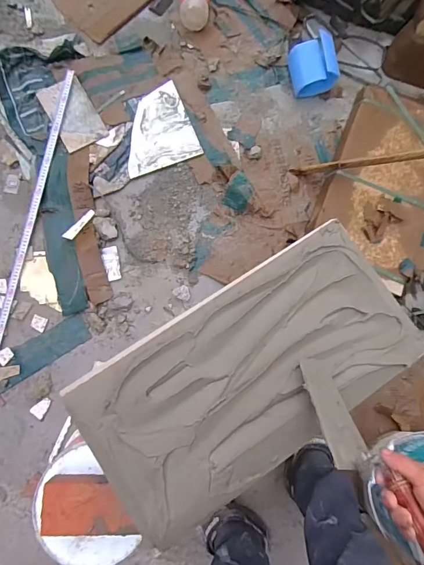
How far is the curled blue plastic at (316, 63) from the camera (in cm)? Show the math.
Edge pixels: (319, 29), (331, 89)
True size ≈ 20.5 cm
Size in pixels = √((331 − 319)² + (89 − 29)²) = 61 px
Focal length ≈ 370 px
Depth = focal length × true size ÷ size in pixels = 370 × 20.5 ÷ 61 = 124.3 cm
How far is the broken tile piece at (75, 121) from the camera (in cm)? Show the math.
Edge pixels: (55, 84), (90, 145)
True size ≈ 23.3 cm
Size in pixels = √((90 − 55)² + (145 − 84)²) = 70 px
Depth = focal length × true size ÷ size in pixels = 370 × 23.3 ÷ 70 = 123.2 cm
